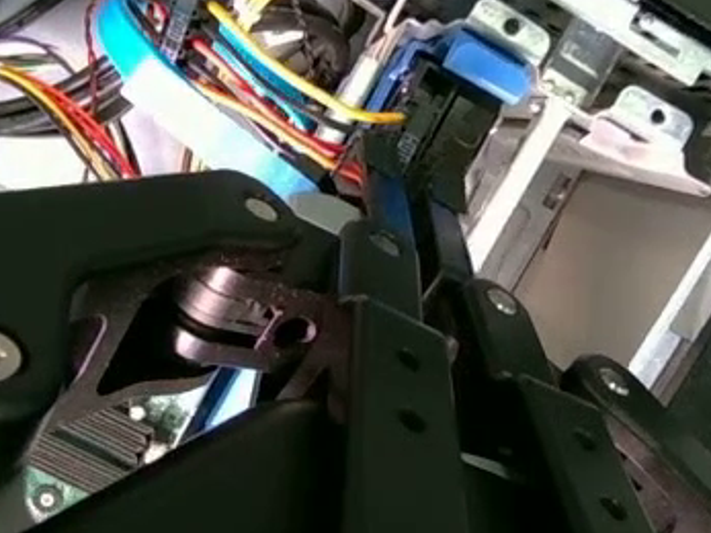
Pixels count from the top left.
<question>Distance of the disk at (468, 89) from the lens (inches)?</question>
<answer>About 6.7 inches.</answer>
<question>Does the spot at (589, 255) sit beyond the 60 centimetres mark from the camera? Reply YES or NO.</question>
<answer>NO.</answer>
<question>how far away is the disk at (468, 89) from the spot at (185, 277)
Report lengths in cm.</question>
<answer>About 8.9 centimetres.</answer>
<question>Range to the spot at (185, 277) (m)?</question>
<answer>About 0.105 metres.</answer>
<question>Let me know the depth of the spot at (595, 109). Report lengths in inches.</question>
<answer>About 6.9 inches.</answer>
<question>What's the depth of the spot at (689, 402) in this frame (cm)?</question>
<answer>About 16.7 centimetres.</answer>
